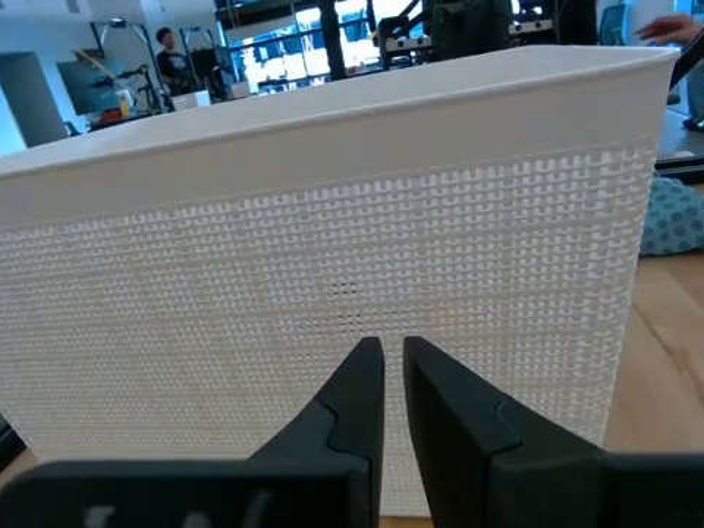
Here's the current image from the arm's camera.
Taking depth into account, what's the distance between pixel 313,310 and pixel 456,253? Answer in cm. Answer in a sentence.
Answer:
Pixel 313,310 and pixel 456,253 sit about 6.2cm from each other.
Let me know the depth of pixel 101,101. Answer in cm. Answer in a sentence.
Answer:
The z-distance from the camera to pixel 101,101 is 342.9cm.
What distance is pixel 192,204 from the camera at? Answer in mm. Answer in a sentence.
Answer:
Along the camera's viewing axis, pixel 192,204 is 177mm out.
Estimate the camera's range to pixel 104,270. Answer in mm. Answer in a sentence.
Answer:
Seen from the camera, pixel 104,270 lies at a depth of 199mm.
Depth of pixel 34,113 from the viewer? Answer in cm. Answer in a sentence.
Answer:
From the viewpoint of this photo, pixel 34,113 is 355.0cm away.
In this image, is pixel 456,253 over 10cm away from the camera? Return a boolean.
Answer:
true
